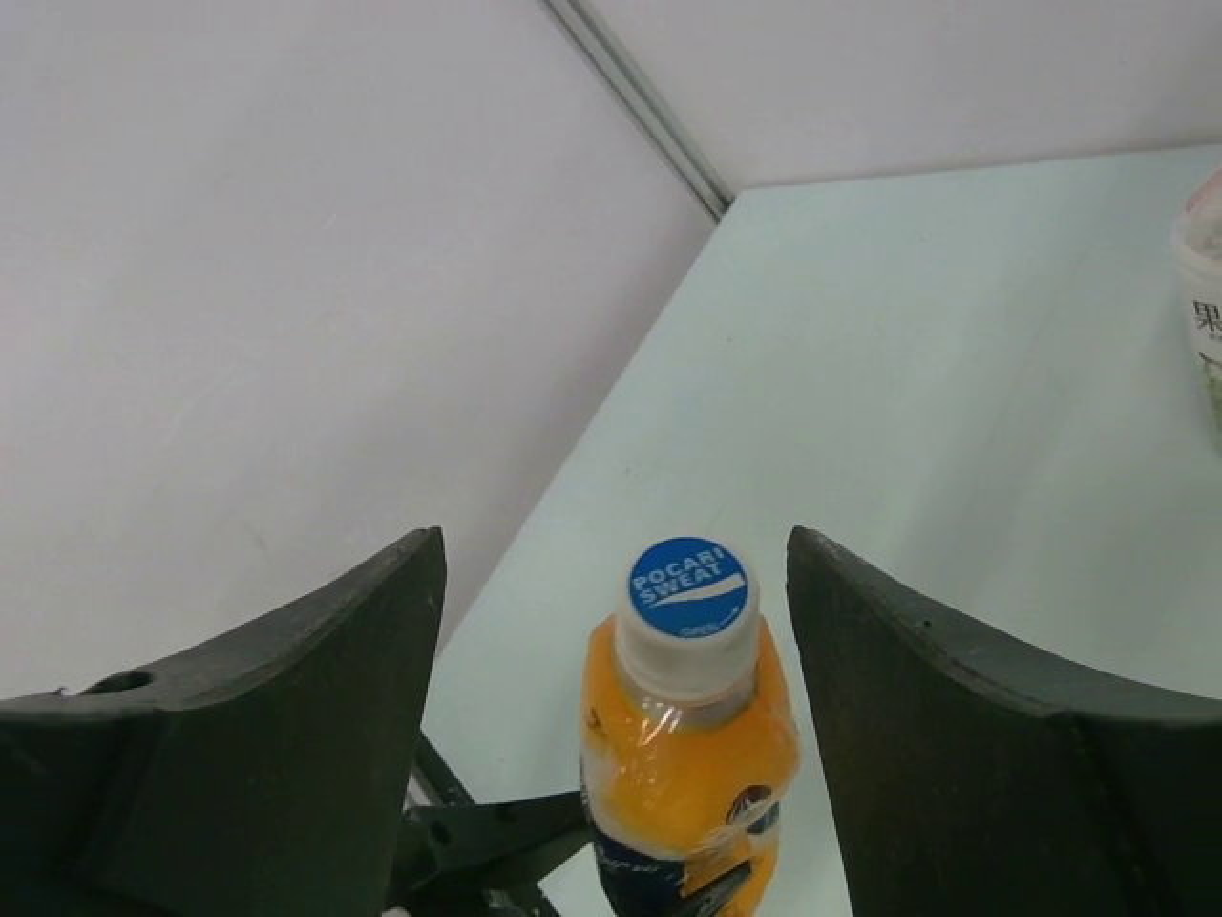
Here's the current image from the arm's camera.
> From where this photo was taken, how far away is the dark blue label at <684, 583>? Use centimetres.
16.5 centimetres
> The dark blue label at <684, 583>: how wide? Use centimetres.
2.6 centimetres
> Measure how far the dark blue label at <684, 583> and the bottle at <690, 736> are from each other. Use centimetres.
3.7 centimetres
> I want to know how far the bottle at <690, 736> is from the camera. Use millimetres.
171 millimetres
